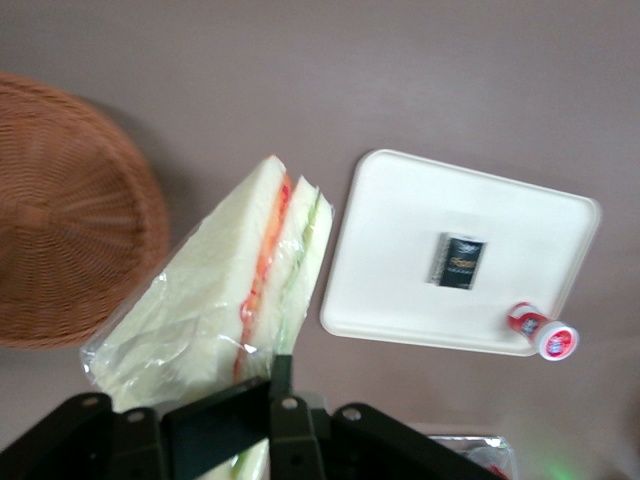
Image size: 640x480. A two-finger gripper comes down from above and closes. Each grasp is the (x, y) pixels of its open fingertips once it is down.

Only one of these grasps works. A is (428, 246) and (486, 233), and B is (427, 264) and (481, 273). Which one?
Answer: B

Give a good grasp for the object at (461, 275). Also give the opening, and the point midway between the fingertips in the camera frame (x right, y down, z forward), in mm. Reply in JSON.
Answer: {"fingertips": [[429, 263], [481, 269]], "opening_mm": 85, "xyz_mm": [193, 31, 562]}

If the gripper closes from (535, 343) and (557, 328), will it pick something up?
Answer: No

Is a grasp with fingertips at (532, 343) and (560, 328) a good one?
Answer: No

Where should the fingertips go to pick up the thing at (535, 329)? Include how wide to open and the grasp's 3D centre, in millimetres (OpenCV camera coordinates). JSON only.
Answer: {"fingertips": [[526, 350], [562, 313]], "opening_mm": 78, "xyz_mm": [338, 133, 589]}

